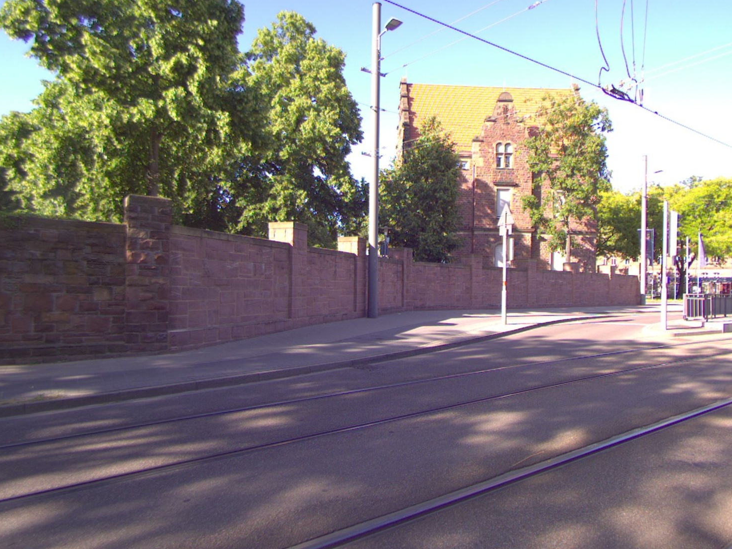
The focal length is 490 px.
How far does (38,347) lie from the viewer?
813 centimetres

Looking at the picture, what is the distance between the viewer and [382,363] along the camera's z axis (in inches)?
359

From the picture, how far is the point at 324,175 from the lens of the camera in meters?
36.7

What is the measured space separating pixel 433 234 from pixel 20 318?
19.8m

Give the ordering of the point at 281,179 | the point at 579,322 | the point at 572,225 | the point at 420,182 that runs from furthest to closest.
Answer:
the point at 572,225
the point at 281,179
the point at 420,182
the point at 579,322

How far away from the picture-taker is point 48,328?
8307 mm

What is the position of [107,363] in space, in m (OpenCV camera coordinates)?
(-4.14, 1.37, 7.97)

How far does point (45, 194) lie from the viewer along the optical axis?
1507 centimetres

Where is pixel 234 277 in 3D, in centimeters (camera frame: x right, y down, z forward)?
(-291, 6, 1101)

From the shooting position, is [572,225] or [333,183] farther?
[572,225]

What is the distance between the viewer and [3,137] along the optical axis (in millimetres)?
16939

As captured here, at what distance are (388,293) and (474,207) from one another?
2565 centimetres

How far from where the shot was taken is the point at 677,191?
57.0 m

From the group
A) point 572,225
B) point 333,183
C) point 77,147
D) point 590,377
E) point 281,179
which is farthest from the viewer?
point 572,225

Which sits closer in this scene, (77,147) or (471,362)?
(471,362)

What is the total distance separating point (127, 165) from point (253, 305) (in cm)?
1132

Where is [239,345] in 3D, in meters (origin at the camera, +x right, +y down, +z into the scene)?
(-2.47, 1.35, 9.68)

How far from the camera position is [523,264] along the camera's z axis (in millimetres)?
27324

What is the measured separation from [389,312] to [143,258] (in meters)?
10.1

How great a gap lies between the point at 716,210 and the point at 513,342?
47.5 m

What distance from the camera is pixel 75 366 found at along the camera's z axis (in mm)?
7637

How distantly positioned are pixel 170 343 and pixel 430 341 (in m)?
5.51

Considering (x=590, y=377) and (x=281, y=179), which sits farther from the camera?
(x=281, y=179)
